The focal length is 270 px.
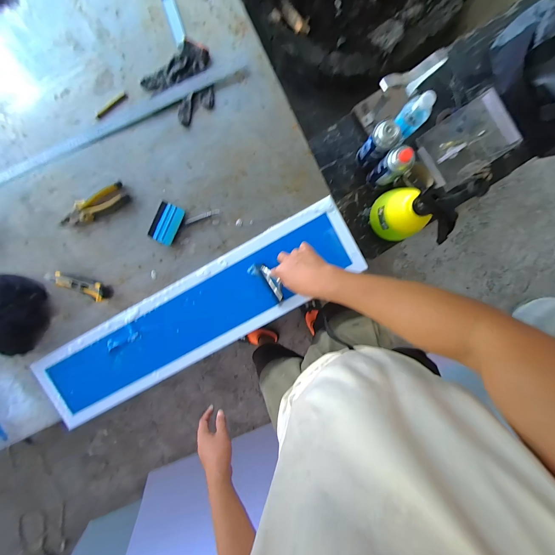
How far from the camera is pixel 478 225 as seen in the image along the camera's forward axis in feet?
4.440

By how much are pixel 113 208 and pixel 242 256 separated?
345mm

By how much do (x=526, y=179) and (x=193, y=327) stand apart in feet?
5.580

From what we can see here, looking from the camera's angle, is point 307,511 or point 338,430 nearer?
point 307,511

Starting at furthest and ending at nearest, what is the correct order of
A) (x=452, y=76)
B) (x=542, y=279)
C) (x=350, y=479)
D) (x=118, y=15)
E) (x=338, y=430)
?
1. (x=542, y=279)
2. (x=452, y=76)
3. (x=118, y=15)
4. (x=338, y=430)
5. (x=350, y=479)

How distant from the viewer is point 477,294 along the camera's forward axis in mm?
1393

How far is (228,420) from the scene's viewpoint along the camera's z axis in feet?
4.765

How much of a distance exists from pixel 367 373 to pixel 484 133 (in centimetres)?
74.6

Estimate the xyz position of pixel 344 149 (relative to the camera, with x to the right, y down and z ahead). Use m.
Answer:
(0.202, -0.388, 0.807)

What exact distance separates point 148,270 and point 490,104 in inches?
38.58

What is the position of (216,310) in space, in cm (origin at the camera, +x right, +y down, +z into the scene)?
(-15.9, 8.6, 70.1)

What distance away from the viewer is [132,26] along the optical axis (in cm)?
63.3

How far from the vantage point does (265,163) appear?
64.7 centimetres

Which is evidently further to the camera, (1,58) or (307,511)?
(1,58)

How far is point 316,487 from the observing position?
31.0 cm

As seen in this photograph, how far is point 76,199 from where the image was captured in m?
0.686

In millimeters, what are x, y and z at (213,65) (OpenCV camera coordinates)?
(-154, -505, 635)

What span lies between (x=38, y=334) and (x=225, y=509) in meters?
0.632

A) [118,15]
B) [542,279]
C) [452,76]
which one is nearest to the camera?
[118,15]

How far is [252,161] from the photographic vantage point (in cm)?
64.3

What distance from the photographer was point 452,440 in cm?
23.9

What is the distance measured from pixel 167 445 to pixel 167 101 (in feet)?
5.442

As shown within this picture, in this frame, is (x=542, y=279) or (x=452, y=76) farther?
(x=542, y=279)
